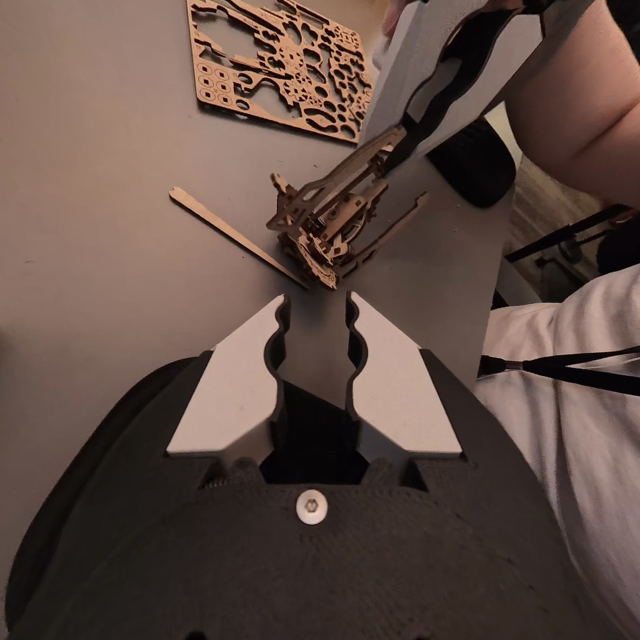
Depth estimate for pixel (9, 88), please. 148 mm.
Please compute the straight-line distance between the flat wooden stick at (235, 235) and pixel (461, 285). 207 mm.
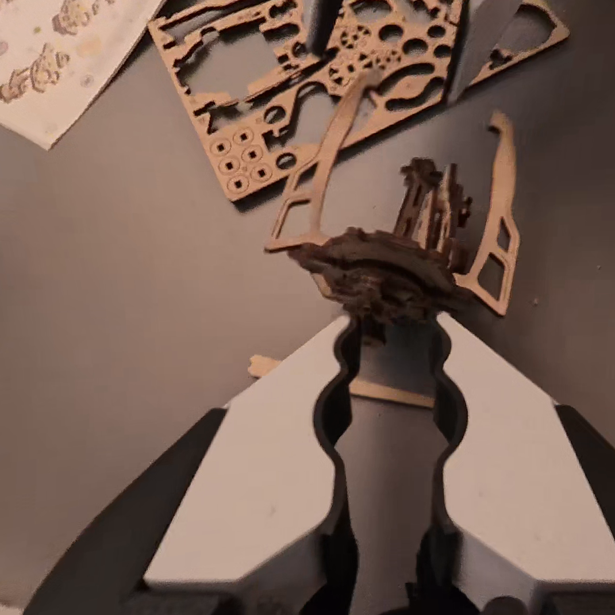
Depth estimate for the loose stick at (383, 394), please. 175 mm.
Please compute the straight-line distance between pixel (189, 204) and the loose stick at (383, 394). 136 mm.
